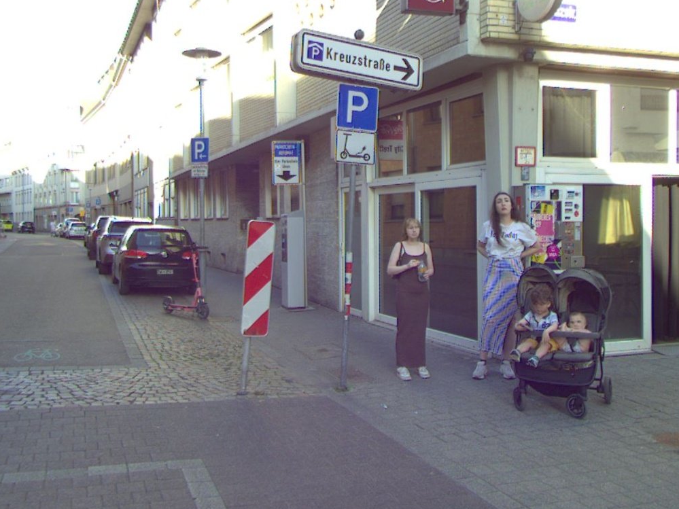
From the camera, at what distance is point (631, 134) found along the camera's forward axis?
23.7 meters

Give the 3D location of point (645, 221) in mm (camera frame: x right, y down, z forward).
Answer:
(3556, -375, 8139)

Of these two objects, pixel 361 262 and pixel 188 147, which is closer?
pixel 361 262

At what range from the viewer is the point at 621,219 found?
11.1m

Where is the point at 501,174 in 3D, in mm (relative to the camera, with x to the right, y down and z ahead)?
(1706, -819, 7208)

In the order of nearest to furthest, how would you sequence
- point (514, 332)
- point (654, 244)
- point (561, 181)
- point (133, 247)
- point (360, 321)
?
point (514, 332)
point (561, 181)
point (654, 244)
point (360, 321)
point (133, 247)

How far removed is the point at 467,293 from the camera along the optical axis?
8165 mm

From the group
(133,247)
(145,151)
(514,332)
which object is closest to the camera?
(514,332)

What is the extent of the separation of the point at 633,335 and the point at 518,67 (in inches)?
129

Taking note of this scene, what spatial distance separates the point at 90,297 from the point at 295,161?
15.1 ft

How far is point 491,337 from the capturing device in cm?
675

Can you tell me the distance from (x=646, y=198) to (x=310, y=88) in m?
5.85

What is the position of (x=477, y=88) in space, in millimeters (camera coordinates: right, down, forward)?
(1500, -1752, 7394)

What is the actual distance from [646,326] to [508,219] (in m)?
2.91

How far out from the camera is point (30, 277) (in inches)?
619

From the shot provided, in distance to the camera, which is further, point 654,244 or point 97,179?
point 97,179

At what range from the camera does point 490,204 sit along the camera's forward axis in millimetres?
6769

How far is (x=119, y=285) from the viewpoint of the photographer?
1386 cm

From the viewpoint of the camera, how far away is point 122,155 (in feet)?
157

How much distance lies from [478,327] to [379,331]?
258 centimetres

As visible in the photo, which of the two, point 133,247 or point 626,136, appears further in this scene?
point 626,136

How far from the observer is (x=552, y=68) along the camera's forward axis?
296 inches

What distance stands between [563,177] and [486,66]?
1442mm
